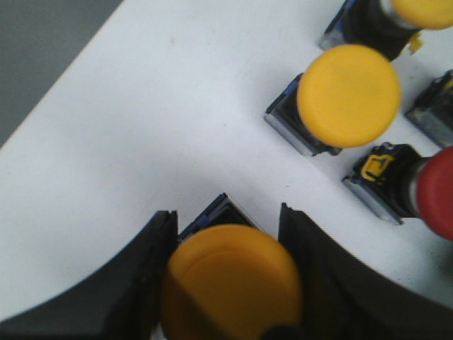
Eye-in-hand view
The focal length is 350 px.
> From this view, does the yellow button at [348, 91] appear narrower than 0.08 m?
Yes.
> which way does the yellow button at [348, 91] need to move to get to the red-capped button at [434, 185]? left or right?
Right.
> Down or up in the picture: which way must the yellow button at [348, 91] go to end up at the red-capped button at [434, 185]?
Down.
